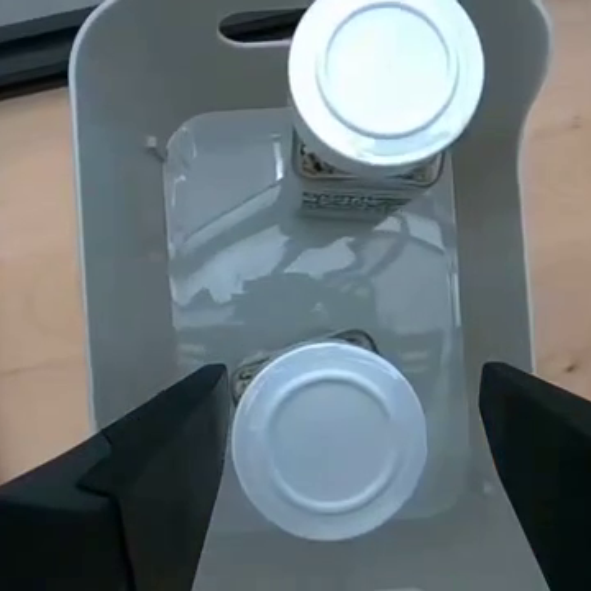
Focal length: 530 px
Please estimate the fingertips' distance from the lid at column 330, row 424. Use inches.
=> 0.4 inches
